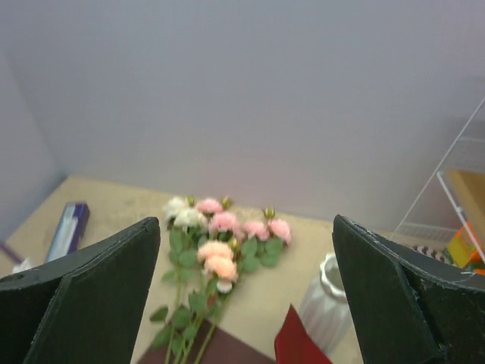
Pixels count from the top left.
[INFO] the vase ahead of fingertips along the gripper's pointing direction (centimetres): 4.7
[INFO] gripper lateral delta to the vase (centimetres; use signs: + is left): -10.6
